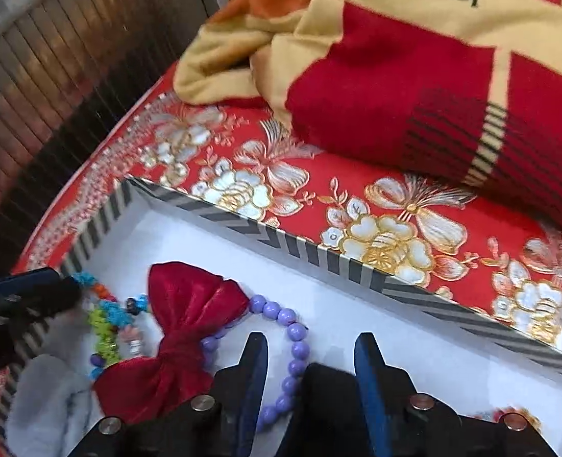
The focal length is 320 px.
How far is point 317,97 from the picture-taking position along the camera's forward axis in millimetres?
199

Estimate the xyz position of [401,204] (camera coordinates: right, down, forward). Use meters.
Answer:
(0.074, -0.016, 0.186)

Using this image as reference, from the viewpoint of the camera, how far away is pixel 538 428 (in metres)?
0.095

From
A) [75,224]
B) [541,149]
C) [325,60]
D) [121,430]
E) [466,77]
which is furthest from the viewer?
[75,224]

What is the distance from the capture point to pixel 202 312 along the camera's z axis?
6.19 inches

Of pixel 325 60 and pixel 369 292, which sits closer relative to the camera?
pixel 369 292

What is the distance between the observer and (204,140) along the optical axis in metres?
0.261

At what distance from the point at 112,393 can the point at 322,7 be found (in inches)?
11.47

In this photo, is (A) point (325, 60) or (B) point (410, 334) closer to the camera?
(B) point (410, 334)

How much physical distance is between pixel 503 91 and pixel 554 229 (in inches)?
3.84

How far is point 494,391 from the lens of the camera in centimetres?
11.5

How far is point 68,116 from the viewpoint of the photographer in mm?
359

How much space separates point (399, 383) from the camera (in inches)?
3.16

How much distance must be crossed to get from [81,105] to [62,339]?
1.146 feet

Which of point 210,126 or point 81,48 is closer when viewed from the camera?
point 210,126

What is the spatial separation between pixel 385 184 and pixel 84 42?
44.4 centimetres

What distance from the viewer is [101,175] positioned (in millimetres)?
279

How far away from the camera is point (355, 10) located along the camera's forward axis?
19.9cm

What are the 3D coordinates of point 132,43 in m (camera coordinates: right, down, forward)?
(-0.236, -0.296, 0.394)

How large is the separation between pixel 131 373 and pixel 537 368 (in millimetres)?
206

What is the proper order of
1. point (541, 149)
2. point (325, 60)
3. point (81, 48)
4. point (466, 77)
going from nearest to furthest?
point (541, 149) < point (466, 77) < point (325, 60) < point (81, 48)

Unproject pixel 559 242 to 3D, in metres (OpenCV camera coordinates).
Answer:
(0.181, 0.003, 0.146)

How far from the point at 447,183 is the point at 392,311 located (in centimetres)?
9.9
